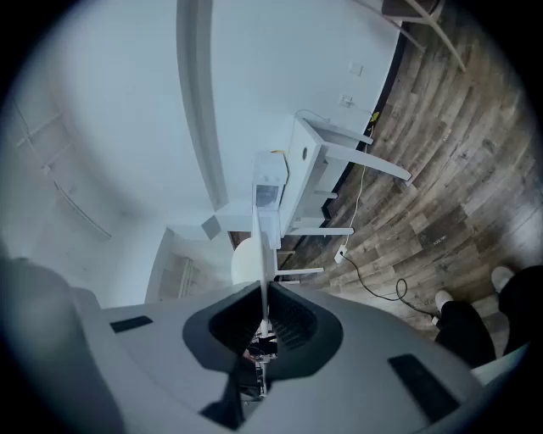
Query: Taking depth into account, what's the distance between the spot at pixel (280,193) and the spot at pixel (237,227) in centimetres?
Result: about 88.8 centimetres
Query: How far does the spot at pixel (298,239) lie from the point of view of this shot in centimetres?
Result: about 257.0 centimetres
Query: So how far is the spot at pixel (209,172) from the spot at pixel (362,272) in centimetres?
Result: about 174.7 centimetres
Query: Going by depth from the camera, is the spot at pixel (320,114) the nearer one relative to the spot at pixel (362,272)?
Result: yes
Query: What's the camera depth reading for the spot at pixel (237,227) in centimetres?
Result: about 166.2 centimetres
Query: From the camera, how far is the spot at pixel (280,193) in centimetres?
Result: about 103.3 centimetres
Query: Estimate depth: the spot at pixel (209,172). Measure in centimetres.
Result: about 114.8 centimetres
